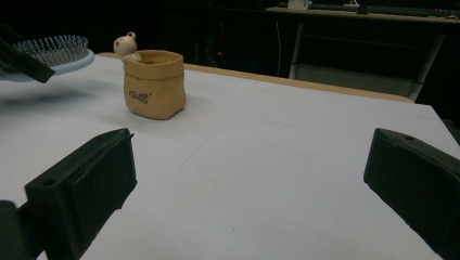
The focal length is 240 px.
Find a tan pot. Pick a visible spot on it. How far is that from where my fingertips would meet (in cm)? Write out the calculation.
Where the fingertips would meet: at (248, 143), depth: about 11.2 cm
Tan pot: at (154, 83), depth: about 29.1 cm
Ahead = object depth - fingertip depth = 29.1 - 11.2 = 17.9 cm
Right of the fingertips: about -10.1 cm
Down from the fingertips: about -6.3 cm
Distance = sqrt(ahead^2 + right^2 + down^2) = sqrt(17.9^2 + (-10.1)^2 + (-6.3)^2) = 21.5 cm
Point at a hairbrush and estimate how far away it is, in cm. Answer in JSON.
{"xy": [51, 54], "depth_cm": 34.7}
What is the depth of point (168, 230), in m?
0.176
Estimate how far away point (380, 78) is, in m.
1.517
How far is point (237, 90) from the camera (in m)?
0.417
